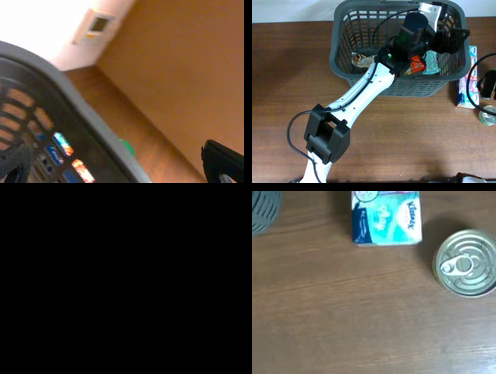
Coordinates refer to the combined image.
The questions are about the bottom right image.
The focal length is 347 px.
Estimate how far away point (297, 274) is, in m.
0.440
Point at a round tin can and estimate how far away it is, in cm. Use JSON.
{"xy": [469, 263], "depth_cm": 38.5}
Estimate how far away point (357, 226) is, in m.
0.377
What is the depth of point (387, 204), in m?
0.371
